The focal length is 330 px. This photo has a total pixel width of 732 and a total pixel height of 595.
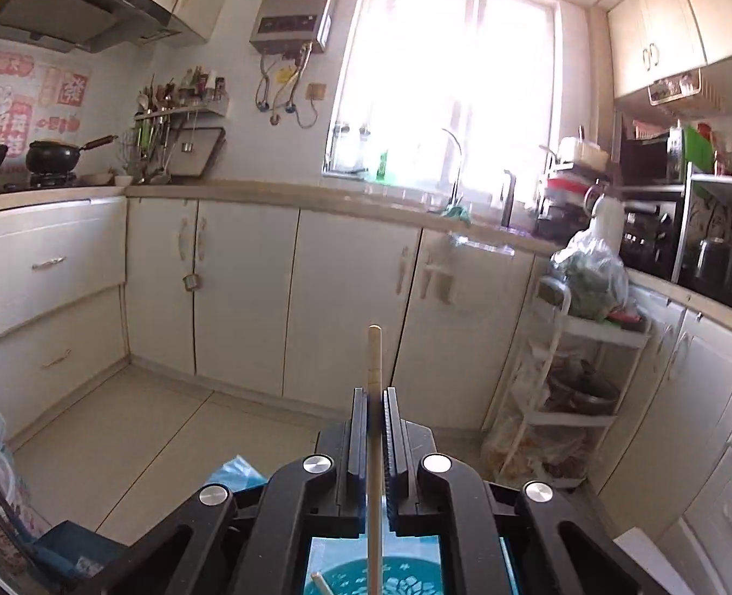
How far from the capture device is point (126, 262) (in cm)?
105.6

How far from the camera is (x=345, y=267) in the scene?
1.006 metres

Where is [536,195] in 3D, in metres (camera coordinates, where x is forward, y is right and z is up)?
(1.410, 0.819, 0.501)

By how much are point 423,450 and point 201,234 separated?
111.6cm

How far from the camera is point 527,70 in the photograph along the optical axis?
4.262 ft

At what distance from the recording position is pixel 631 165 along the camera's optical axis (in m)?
1.043

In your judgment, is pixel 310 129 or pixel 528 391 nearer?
pixel 528 391

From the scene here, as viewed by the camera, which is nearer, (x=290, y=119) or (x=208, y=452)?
(x=208, y=452)

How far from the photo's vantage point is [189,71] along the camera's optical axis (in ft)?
4.219

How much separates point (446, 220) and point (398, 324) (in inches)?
13.78

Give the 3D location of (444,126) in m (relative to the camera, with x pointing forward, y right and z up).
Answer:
(1.406, 0.370, 0.817)

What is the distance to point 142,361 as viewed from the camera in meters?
1.183

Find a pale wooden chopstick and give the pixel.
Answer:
(373, 363)

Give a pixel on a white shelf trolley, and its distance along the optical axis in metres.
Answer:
(571,419), 0.786 metres

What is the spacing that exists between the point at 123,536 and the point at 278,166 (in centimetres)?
154.8

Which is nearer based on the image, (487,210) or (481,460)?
(481,460)

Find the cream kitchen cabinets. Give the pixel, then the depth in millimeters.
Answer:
(240, 298), 1060 millimeters

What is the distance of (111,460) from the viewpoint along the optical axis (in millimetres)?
709

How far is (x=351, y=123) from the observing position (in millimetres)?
1436

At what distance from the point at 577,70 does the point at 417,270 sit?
4.909 ft
